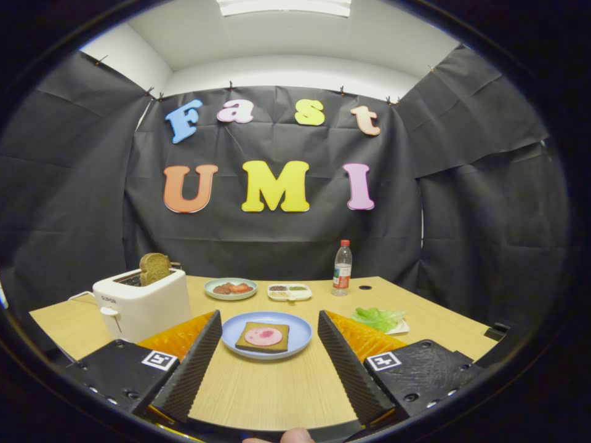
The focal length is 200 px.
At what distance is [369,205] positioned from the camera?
1094mm

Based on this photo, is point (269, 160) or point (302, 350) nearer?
point (302, 350)

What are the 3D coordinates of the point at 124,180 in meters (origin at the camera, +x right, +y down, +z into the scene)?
(-1.001, -0.291, 0.819)

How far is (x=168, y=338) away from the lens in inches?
3.11

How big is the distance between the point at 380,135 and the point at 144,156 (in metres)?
1.513

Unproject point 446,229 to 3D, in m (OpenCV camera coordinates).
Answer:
(0.868, 0.048, 0.886)

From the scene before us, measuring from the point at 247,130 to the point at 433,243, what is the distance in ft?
4.446

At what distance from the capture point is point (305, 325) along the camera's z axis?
39.6 centimetres

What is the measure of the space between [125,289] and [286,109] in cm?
129.1

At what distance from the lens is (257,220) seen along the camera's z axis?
3.328 ft

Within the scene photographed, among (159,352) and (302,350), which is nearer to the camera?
(159,352)

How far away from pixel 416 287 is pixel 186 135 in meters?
1.847

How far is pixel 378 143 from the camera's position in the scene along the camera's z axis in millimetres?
1101

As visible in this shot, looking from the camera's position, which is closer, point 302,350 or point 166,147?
point 302,350

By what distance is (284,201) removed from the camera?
41.26 inches

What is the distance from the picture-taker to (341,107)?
43.87 inches

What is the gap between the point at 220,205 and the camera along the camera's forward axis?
987mm

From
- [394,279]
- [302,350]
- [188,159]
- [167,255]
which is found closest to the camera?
[302,350]

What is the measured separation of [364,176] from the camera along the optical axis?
1099mm

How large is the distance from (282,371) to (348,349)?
0.275 m

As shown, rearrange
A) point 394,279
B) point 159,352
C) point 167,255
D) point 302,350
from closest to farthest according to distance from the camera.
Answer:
point 159,352 → point 302,350 → point 167,255 → point 394,279

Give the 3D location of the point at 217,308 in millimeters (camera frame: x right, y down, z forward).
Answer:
(-229, 298, 503)

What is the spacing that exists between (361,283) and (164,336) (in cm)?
90.2
